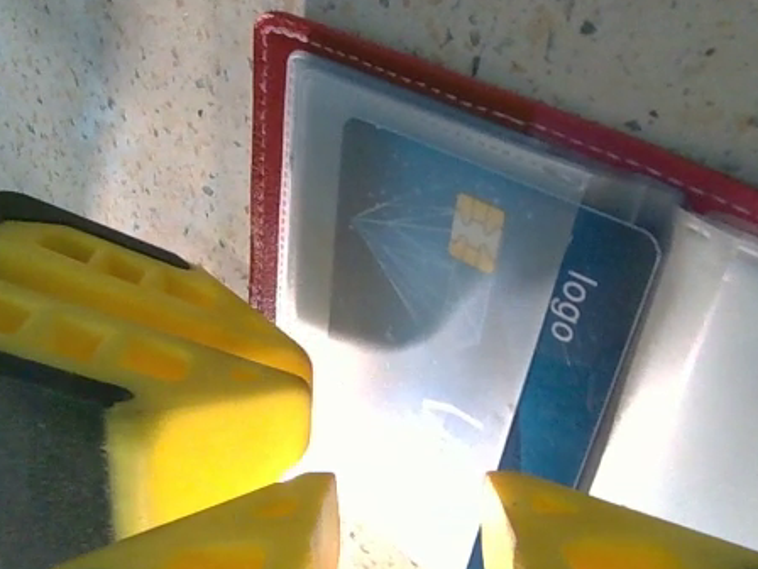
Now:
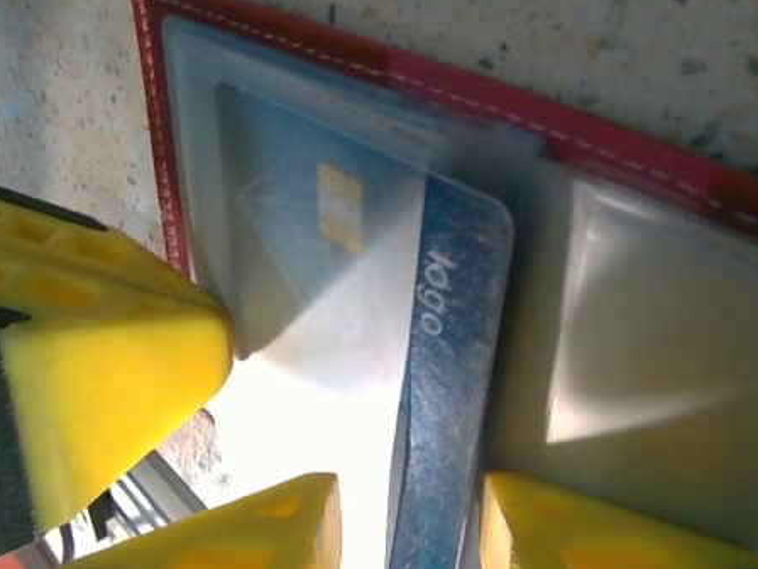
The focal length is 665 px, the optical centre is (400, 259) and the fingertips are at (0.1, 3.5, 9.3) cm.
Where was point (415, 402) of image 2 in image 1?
[533, 399]
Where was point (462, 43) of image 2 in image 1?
[612, 105]
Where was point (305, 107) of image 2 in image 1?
[449, 146]
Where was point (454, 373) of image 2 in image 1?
[581, 374]
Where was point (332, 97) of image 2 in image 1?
[481, 140]
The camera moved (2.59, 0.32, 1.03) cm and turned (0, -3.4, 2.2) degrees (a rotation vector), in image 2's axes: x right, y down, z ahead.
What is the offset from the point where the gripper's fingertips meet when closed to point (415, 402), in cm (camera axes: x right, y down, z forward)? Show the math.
Same point in image 1: (533, 399)
Lens distortion: small
With the camera's turn undone = (533, 399) rotated by (0, 3.4, -2.2) degrees = (580, 395)
Parallax in x = 580 - 415 = 165 px
Pixels from centre = 580 - 400 = 180 px
Depth = (focal length * move right - pixels from centre * move ahead) / parallax = (665 * 2.59 - 180 * 1.03) / 165 = (1722.35 - 185.4) / 165 = 1536.95 / 165 = 9.3 cm
Right of the camera = (x - centre x) * depth / focal length = (415 - 400) * 9.3 / 665 = 0.2 cm
Down from the camera = (y - centre y) * depth / focal length = (402 - 259) * 9.3 / 665 = 2.0 cm
Offset = (right, down, depth) - fingertips = (0.2, 2.0, 9.3) - (0.1, 3.5, 9.3) = (0.1, -1.5, 0.0) cm
Between the fingers? maybe
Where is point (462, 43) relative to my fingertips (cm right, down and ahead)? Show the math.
Same point in image 1: (612, 105)
Lens distortion: small
With the camera's turn undone = (612, 105) rotated by (0, 3.4, -2.2) degrees = (650, 93)
Parallax in x = 650 - 462 = 188 px
Pixels from centre = 650 - 400 = 250 px
Depth = (focal length * move right - pixels from centre * move ahead) / parallax = (665 * 2.59 - 250 * 1.03) / 188 = (1722.35 - 257.5) / 188 = 1464.85 / 188 = 7.8 cm
Right of the camera = (x - centre x) * depth / focal length = (462 - 400) * 7.8 / 665 = 0.7 cm
Down from the camera = (y - centre y) * depth / focal length = (43 - 259) * 7.8 / 665 = -2.5 cm
Offset = (right, down, depth) - fingertips = (0.7, -2.5, 7.8) - (0.1, 3.5, 9.3) = (0.6, -6.0, -1.5) cm
Between the fingers? no
